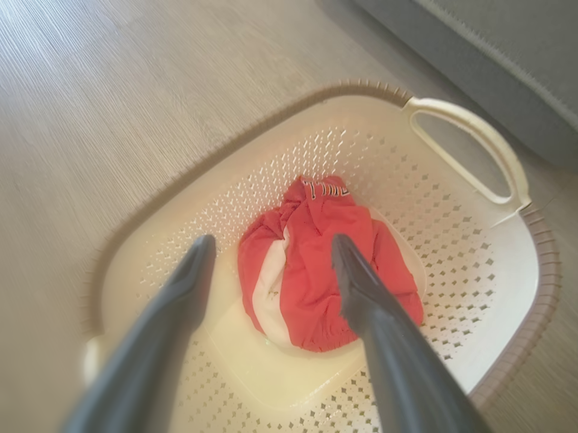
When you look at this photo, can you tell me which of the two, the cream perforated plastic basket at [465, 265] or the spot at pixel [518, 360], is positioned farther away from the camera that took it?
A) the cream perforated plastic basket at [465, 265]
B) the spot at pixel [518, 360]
A
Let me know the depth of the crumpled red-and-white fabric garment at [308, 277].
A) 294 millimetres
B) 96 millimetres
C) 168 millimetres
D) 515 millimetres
A
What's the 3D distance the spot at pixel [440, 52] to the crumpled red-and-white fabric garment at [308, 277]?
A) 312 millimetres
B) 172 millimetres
A
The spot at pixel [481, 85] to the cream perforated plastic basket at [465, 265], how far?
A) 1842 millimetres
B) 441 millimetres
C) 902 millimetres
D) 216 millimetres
D
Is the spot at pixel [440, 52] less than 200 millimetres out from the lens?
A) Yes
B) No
B
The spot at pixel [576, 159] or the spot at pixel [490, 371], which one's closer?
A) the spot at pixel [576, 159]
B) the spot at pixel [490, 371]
B
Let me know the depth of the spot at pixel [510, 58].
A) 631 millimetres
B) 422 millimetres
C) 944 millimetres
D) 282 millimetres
D
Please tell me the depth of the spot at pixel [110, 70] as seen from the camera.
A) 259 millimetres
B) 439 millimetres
B
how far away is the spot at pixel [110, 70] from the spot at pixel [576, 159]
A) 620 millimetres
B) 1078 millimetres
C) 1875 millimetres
A
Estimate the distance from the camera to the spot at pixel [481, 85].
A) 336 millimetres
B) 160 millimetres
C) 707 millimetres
A
